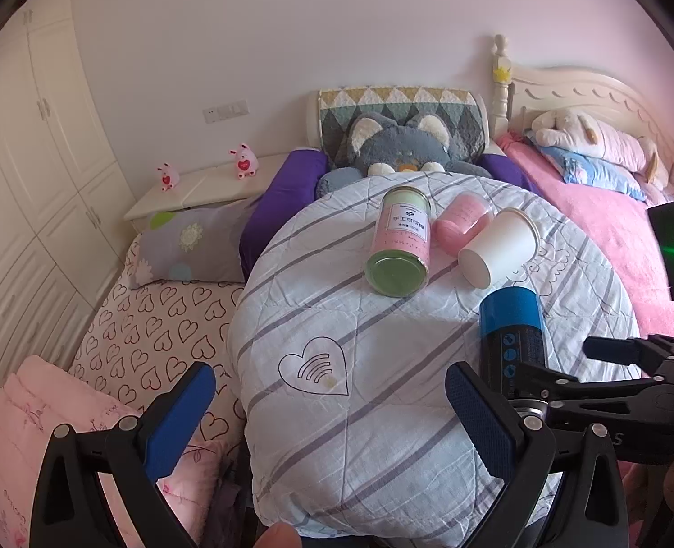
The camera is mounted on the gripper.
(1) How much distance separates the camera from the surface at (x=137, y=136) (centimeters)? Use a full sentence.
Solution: From the lens, the surface at (x=137, y=136) is about 123.3 centimeters away.
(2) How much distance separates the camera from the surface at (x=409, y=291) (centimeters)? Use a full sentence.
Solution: From the lens, the surface at (x=409, y=291) is about 28.7 centimeters away.
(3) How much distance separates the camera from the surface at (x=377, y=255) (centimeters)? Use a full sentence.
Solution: From the lens, the surface at (x=377, y=255) is about 26.9 centimeters away.
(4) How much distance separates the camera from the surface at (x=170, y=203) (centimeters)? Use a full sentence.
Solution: From the lens, the surface at (x=170, y=203) is about 117.1 centimeters away.
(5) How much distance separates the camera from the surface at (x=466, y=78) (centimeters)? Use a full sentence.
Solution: From the lens, the surface at (x=466, y=78) is about 91.5 centimeters away.
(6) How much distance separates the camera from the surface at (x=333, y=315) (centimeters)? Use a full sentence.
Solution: From the lens, the surface at (x=333, y=315) is about 28.9 centimeters away.
